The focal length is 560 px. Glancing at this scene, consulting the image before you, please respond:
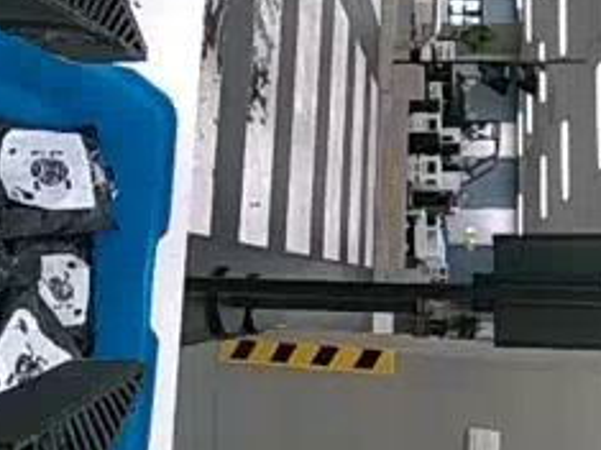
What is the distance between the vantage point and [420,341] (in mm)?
2727

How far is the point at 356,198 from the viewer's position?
561.4 centimetres

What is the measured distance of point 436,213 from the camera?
8793 millimetres

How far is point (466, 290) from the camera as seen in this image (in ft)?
5.141

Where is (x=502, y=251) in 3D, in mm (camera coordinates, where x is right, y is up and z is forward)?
(614, -82, 1641)

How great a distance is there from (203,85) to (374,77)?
4.519 metres

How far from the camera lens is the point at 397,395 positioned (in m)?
2.323

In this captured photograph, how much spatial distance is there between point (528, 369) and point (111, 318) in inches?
82.64

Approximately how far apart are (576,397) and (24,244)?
225.5 centimetres

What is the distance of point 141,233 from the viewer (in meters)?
0.480

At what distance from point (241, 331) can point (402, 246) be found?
4.991m

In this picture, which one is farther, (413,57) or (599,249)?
(413,57)

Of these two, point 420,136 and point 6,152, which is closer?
point 6,152

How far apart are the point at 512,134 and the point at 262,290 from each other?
784.8 cm

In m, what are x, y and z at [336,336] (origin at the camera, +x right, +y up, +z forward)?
(0.179, -0.534, 2.683)

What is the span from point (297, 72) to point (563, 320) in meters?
2.524

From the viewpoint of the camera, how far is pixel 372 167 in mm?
6542

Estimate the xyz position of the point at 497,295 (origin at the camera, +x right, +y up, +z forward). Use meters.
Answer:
(0.561, -0.200, 1.542)

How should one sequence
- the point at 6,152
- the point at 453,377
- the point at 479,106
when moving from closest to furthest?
the point at 6,152 < the point at 453,377 < the point at 479,106

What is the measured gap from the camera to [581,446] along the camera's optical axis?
2097 millimetres

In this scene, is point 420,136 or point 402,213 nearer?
point 402,213

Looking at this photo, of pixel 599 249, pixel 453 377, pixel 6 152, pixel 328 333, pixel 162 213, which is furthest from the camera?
pixel 328 333

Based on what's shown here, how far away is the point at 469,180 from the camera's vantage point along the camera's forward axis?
8.740m
